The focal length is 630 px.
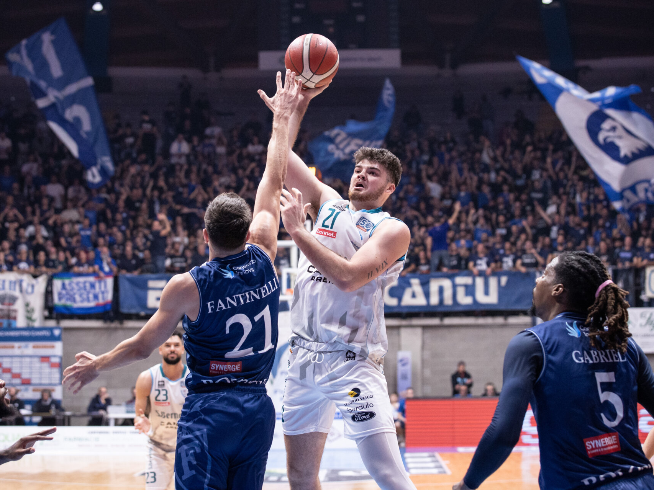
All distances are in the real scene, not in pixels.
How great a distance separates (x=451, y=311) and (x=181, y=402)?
9.33 m

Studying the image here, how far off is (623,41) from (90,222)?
18926mm

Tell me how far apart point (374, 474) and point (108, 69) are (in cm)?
2123

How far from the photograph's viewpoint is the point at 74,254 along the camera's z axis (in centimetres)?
1611

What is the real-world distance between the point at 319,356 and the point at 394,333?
38.4 ft

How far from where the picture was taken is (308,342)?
414cm

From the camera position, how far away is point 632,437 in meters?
2.66

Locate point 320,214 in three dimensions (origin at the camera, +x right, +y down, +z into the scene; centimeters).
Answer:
(-4, -22, 439)

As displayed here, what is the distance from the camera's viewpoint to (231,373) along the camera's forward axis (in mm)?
3386

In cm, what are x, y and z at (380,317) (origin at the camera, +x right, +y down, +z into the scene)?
(36, 49, 426)

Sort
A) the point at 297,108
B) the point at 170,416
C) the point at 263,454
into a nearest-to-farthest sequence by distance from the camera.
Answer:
1. the point at 263,454
2. the point at 297,108
3. the point at 170,416

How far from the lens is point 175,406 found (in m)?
7.06

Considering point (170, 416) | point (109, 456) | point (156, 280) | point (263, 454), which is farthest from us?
point (156, 280)

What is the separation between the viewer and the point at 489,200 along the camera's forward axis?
1810 cm

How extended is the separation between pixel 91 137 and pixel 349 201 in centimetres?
1346

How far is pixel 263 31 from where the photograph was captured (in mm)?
19054

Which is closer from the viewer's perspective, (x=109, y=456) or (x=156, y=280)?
(x=109, y=456)

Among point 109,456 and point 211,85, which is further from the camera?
point 211,85

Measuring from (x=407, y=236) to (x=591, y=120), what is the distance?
34.8 feet

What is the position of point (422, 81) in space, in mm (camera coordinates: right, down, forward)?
(3406, -5834, 22485)

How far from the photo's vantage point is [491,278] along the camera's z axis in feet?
48.8

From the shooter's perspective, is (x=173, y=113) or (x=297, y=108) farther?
(x=173, y=113)

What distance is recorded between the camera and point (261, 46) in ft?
62.3
